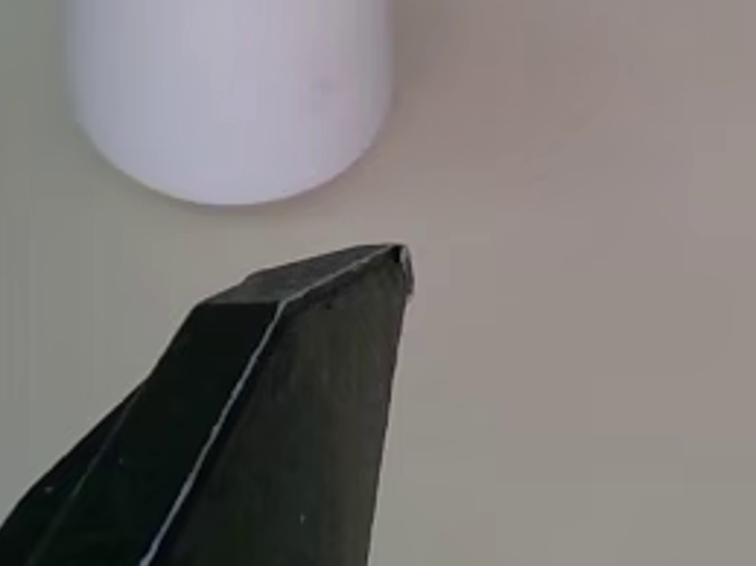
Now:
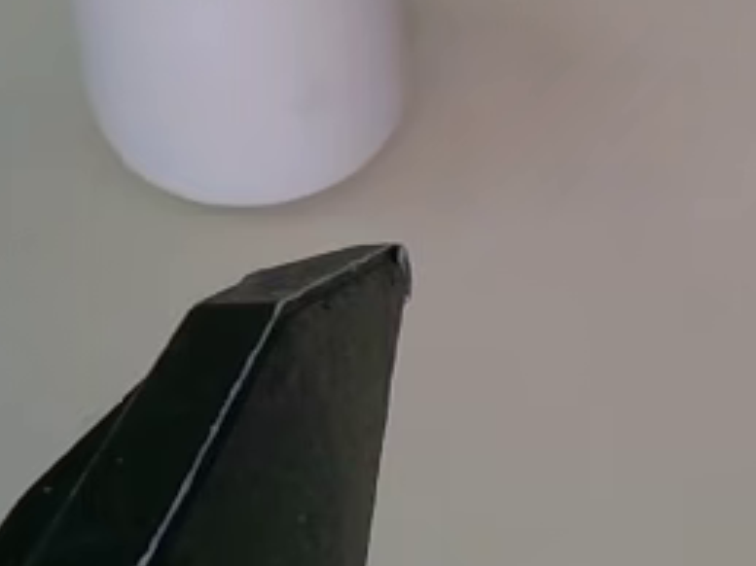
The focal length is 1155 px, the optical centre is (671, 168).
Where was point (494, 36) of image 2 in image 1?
[466, 32]
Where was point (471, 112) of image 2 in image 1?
[449, 107]
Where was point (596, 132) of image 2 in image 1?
[572, 126]
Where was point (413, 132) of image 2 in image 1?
[394, 128]
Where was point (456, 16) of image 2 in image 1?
[428, 12]
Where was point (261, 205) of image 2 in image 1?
[249, 204]
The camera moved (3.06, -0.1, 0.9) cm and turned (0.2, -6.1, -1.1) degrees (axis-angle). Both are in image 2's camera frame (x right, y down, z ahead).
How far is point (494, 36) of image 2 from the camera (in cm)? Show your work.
Same point in image 1: (466, 32)
Lens distortion: small
Corrected for the turn = (466, 32) rotated by (-0.2, 6.1, 1.1) degrees = (594, 35)
Parallax in x = 594 - 494 = 100 px
Pixels from centre = 594 - 671 = -77 px
Depth = (focal length * move right - pixels from centre * move ahead) / parallax = (1155 * 3.06 - (-77) * 0.9) / 100 = (3534.3 - (-69.3)) / 100 = 3603.6 / 100 = 36.0 cm
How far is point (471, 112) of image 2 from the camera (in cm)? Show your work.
Same point in image 1: (449, 107)
Lens distortion: small
Corrected for the turn = (449, 107) rotated by (-0.2, 6.1, 1.1) degrees = (576, 109)
Parallax in x = 576 - 471 = 105 px
Pixels from centre = 576 - 671 = -95 px
Depth = (focal length * move right - pixels from centre * move ahead) / parallax = (1155 * 3.06 - (-95) * 0.9) / 105 = (3534.3 - (-85.5)) / 105 = 3619.8 / 105 = 34.5 cm
